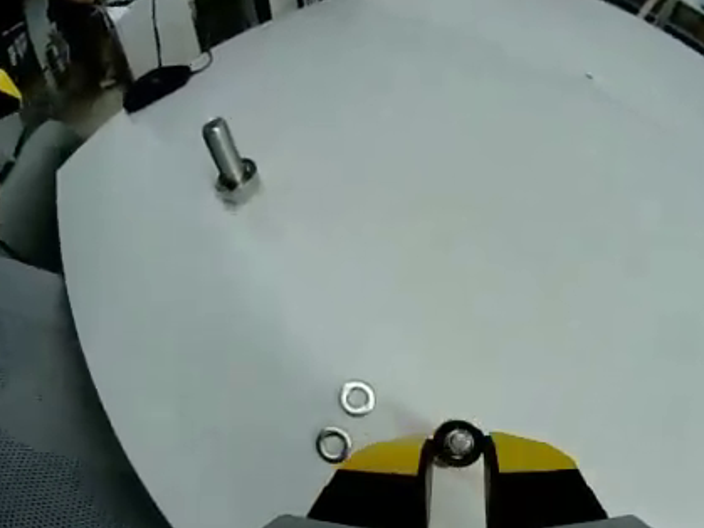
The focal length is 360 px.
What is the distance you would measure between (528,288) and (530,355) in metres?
0.04

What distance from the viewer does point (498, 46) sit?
37.6 cm

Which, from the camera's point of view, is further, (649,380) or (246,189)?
(246,189)

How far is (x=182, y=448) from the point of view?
18.0cm

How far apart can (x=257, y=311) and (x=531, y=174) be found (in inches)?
8.90

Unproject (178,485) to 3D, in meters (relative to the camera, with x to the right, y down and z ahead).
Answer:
(-0.115, 0.127, 0.168)

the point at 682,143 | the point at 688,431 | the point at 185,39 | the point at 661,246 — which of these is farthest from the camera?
the point at 185,39

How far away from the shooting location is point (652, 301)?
0.587ft

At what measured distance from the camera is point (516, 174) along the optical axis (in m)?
0.25

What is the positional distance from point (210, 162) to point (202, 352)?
0.18 m

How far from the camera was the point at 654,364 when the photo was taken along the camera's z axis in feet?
0.52

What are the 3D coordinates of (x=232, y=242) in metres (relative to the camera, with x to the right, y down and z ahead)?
(-0.088, -0.016, 0.251)

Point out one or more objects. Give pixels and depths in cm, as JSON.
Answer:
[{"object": "grey threaded metal stud", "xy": [229, 157], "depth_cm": 24.2}, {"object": "washer", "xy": [457, 444], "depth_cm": 11.0}]

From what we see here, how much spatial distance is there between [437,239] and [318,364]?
10.9 cm

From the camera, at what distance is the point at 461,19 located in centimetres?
43.5

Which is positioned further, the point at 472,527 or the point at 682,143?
the point at 682,143

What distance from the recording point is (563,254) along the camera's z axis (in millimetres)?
209

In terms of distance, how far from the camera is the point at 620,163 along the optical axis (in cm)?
24.8
